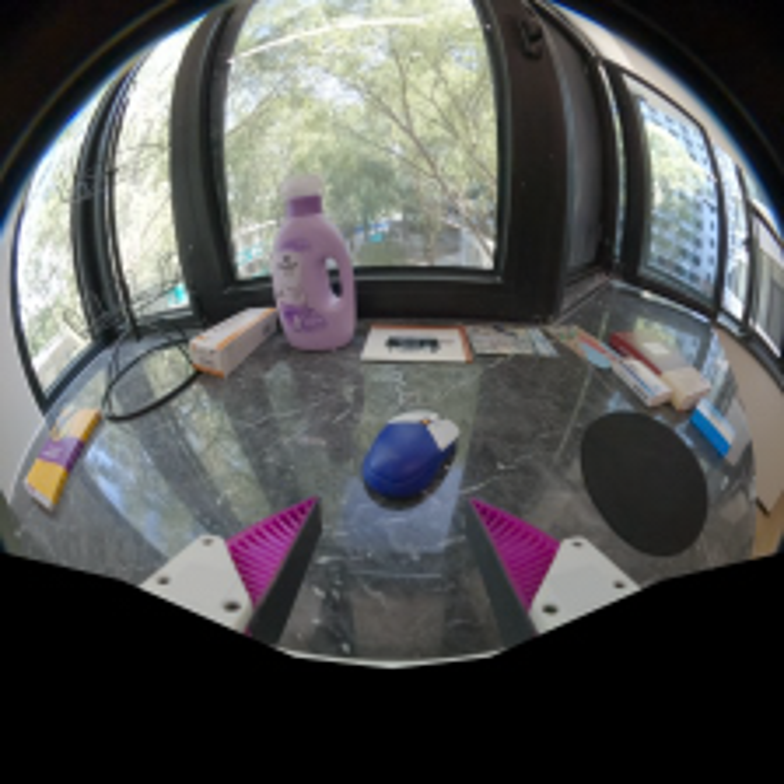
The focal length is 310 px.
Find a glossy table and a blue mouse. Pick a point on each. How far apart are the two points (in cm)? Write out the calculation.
Glossy table: pixel (211, 474), depth ≈ 27.5 cm
Blue mouse: pixel (407, 456), depth ≈ 25.2 cm
Gap in the image plane ≈ 20.7 cm
Depth gap = 27.5 − 25.2 = 2.3 cm
Distance = √(gap in the image plane² + depth gap²) = √(20.7² + 2.3²) = 20.8 cm
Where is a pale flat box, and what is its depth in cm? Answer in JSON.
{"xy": [232, 337], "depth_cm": 42.6}
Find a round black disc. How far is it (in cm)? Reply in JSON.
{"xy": [645, 484], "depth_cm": 23.1}
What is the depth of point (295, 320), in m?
0.447
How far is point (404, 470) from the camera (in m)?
0.249
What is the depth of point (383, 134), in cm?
38.4
